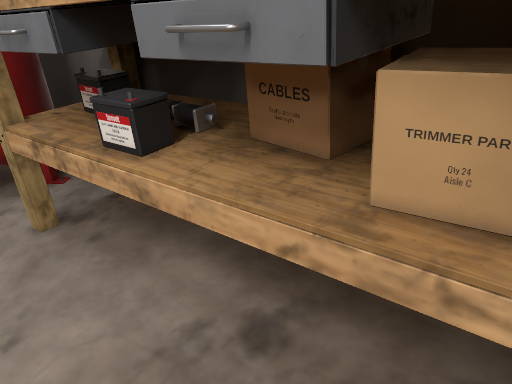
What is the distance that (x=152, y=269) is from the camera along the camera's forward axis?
1.460m

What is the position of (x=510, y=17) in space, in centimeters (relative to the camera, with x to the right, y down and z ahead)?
(63.1, -43.2, 99.3)

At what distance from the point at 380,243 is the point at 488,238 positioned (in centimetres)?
17.5

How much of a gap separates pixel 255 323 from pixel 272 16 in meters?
0.873

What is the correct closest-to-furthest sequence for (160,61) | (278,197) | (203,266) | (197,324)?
1. (278,197)
2. (197,324)
3. (203,266)
4. (160,61)

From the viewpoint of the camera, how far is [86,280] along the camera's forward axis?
1431 millimetres

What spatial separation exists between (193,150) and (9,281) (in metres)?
0.900

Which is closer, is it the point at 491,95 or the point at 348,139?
the point at 491,95

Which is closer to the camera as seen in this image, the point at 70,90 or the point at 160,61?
the point at 160,61

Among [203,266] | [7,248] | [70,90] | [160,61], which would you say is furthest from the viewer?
[70,90]

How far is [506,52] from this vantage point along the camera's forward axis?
72.1cm

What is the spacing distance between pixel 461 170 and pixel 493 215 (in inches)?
3.56

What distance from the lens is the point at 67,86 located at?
2544 mm

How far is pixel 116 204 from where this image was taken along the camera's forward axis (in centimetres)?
195.8

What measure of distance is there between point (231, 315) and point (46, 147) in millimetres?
839

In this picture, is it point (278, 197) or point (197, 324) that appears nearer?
point (278, 197)

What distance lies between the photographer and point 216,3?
2.157ft

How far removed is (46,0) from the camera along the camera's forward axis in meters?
0.997

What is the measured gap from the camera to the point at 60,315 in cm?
127.7

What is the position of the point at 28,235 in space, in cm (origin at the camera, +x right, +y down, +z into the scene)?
(-99.4, 19.0, 175.2)

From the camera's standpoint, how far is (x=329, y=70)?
2.977ft

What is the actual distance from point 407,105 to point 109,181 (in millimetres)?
852

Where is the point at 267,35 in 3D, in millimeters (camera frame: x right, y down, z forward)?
(18, -242, 620)
